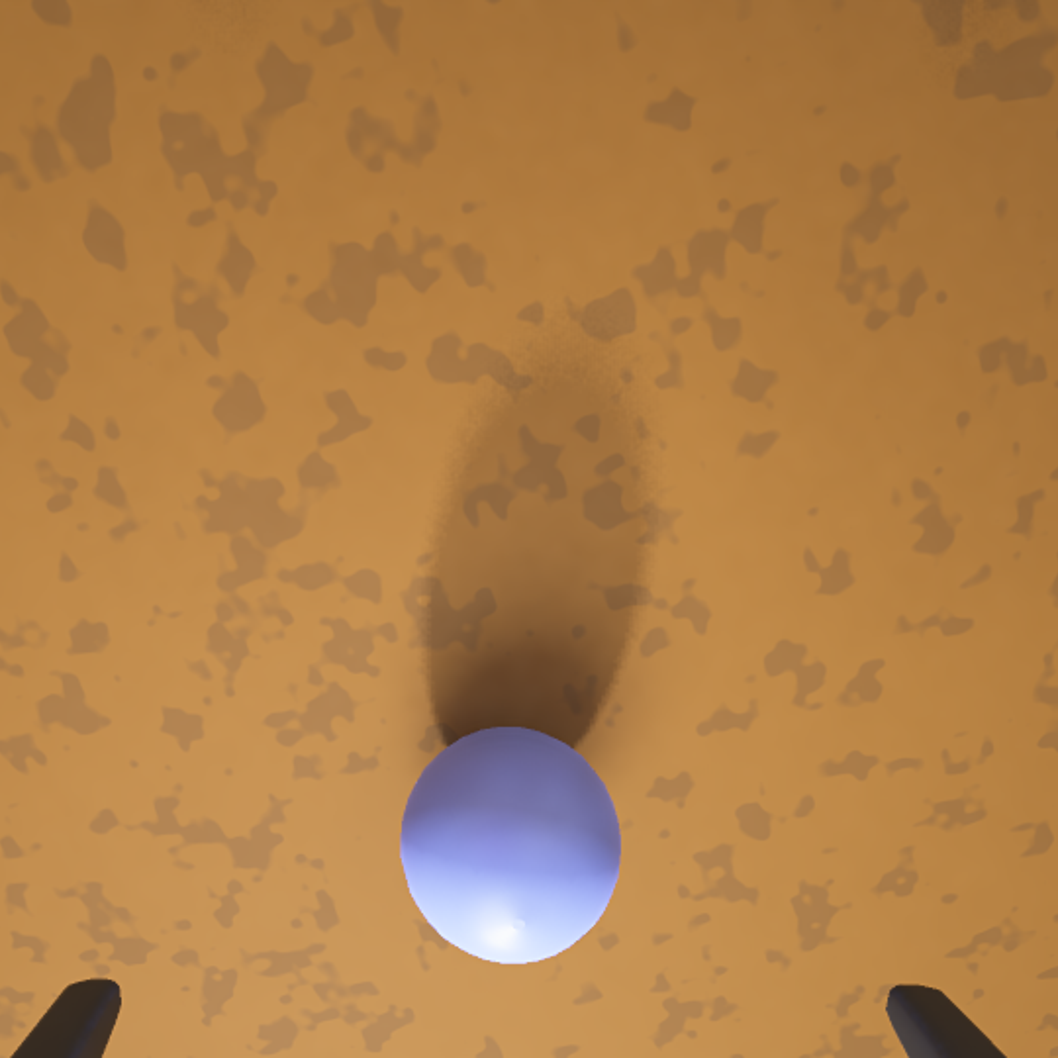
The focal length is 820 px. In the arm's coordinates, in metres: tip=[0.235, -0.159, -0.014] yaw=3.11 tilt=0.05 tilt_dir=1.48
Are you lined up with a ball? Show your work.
Ball: pixel (510, 845)
Where the gripper would land: (496, 855)
Error right in the picture ~ 0.003 m
Error up in the picture ~ 0.001 m
Picture right, in the arm's axes = (cos(yaw), sin(yaw)) = (cos(3.11), sin(3.11)) = (-1.000, 0.032)
Picture up, in the arm's axes = (-sin(yaw), cos(yaw)) = (-0.032, -1.000)
Move = error right * picture right + error up * picture up = 0.003 * (-1.000, 0.032) + 0.001 * (-0.032, -1.000) = (-0.003, -0.001) m
Goal = tip + move = (0.235, -0.159) + (-0.003, -0.001) = (0.232, -0.160) m
Distance to move = sqrt((-0.003)**2 + (-0.001)**2) = 0.003 m
Lined up (within 0.02 m)? 0.003 < 0.02, so yes
